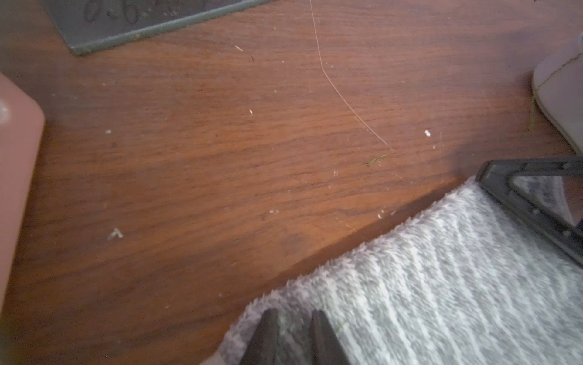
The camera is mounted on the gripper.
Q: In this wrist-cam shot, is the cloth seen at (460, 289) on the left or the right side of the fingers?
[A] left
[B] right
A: B
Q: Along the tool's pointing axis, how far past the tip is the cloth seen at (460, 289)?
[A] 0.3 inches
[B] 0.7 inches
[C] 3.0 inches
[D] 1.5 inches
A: B
